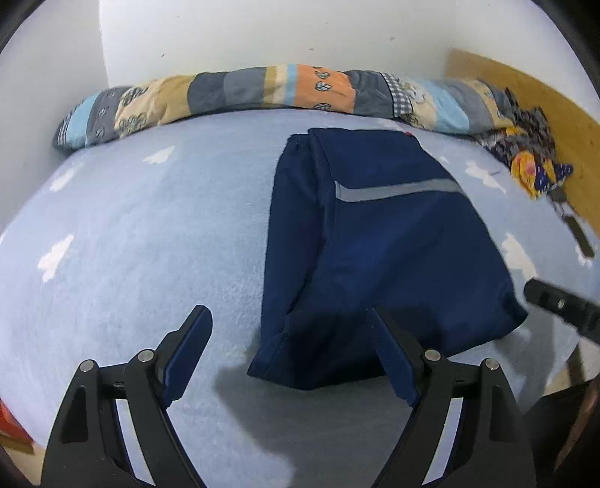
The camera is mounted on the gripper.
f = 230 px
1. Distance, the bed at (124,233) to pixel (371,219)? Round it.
29 cm
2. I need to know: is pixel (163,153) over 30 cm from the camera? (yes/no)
Yes
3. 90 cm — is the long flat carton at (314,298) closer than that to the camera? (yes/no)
No long flat carton in this image
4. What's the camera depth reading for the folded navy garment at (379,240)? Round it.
18 cm
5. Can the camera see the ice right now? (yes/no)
No
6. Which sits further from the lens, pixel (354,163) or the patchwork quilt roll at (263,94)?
The patchwork quilt roll at (263,94)
